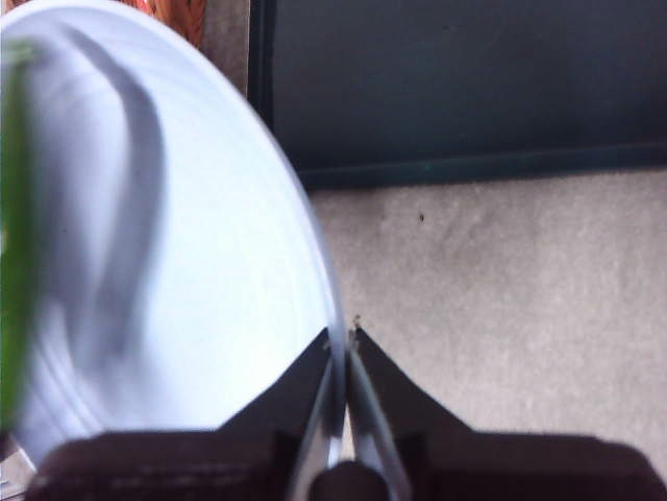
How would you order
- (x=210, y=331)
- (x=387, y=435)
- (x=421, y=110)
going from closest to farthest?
(x=387, y=435) → (x=210, y=331) → (x=421, y=110)

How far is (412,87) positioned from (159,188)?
15.4cm

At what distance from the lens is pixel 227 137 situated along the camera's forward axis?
142mm

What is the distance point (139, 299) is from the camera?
186 mm

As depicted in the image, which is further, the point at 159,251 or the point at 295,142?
the point at 295,142

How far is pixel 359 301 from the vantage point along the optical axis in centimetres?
27.5

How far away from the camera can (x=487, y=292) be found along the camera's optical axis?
23.7 cm

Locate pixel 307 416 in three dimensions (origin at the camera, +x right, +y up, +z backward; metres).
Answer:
(-0.006, -0.030, -0.084)

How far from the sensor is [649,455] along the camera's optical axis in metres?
0.20

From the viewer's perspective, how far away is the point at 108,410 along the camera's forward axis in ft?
0.63

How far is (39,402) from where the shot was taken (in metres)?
0.20

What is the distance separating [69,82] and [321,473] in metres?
0.16

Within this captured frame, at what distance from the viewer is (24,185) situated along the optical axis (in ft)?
0.60

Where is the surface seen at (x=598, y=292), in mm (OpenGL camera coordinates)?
(116, -20, -213)

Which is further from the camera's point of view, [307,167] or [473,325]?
[307,167]

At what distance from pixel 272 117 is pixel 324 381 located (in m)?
0.24

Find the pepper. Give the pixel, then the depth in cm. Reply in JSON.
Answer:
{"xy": [11, 241], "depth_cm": 18.7}

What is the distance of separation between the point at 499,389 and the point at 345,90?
0.617 ft

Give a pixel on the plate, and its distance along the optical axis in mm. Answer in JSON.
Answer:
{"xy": [177, 272], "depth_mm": 174}
